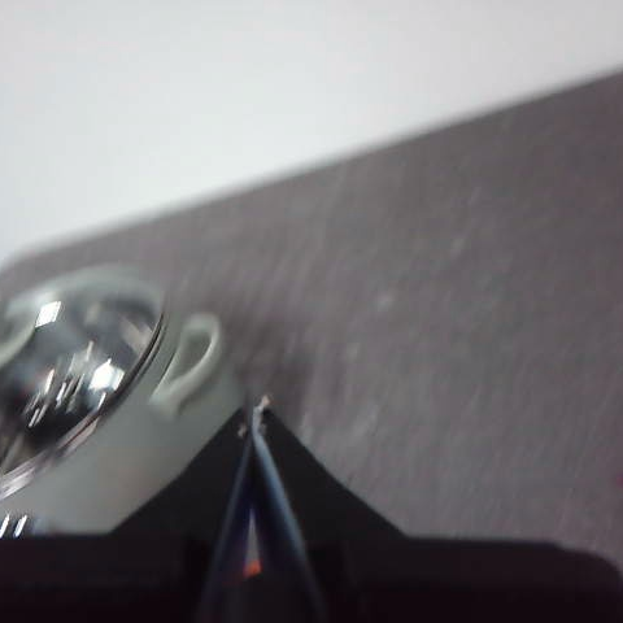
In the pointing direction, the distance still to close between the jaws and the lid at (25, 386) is 35 centimetres.
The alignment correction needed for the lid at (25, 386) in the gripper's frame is 20 centimetres to the left and 18 centimetres down.
